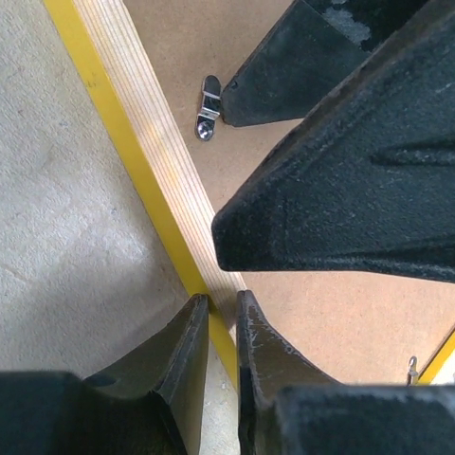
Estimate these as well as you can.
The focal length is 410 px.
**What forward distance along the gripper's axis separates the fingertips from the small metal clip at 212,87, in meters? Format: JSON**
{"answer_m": 0.060}

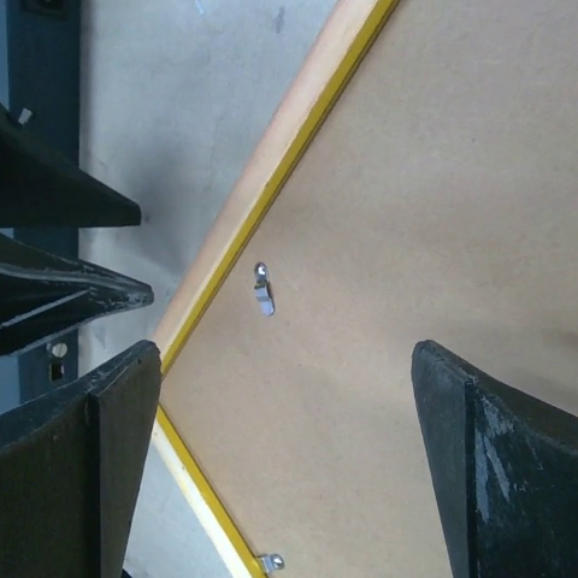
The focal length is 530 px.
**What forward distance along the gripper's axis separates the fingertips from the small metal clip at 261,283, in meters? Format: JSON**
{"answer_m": 0.072}

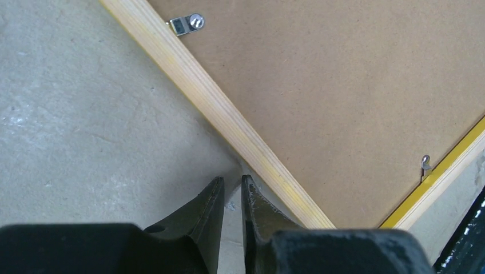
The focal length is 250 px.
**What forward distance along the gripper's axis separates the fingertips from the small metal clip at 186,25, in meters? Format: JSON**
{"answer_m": 0.042}

